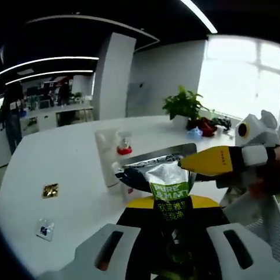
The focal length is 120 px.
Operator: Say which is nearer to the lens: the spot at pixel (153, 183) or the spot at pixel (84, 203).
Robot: The spot at pixel (153, 183)
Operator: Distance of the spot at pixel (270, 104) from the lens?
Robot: 1060 mm
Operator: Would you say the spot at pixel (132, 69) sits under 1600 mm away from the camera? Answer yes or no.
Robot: No
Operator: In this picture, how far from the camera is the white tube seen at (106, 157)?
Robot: 288 mm
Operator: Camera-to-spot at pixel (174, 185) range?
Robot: 97 mm
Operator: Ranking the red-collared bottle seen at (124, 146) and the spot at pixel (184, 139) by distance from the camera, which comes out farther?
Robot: The spot at pixel (184, 139)
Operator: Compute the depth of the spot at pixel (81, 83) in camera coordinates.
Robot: 4646 mm
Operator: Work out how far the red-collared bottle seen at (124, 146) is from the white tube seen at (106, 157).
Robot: 55 mm
